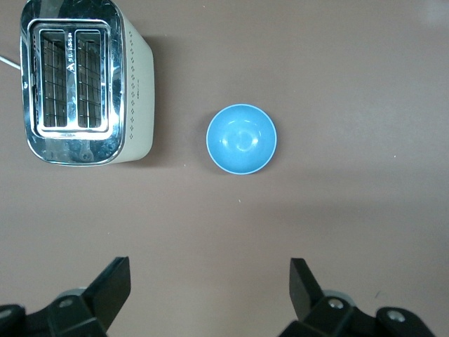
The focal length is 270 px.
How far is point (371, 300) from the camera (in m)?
0.602
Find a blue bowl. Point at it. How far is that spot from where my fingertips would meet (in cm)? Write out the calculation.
Where the fingertips would meet: pixel (209, 274), depth ≈ 16.4 cm
Blue bowl: pixel (240, 137), depth ≈ 55.4 cm
Ahead = object depth − fingertip depth = 55.4 − 16.4 = 39.0 cm
Right of the fingertips ≈ 3.9 cm
Down from the fingertips ≈ -13.2 cm
Distance = √(ahead² + right² + down²) = √(39.0² + 3.9² + (-13.2)²) = 41.4 cm
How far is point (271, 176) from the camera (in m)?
0.585
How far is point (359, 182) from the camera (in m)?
0.581
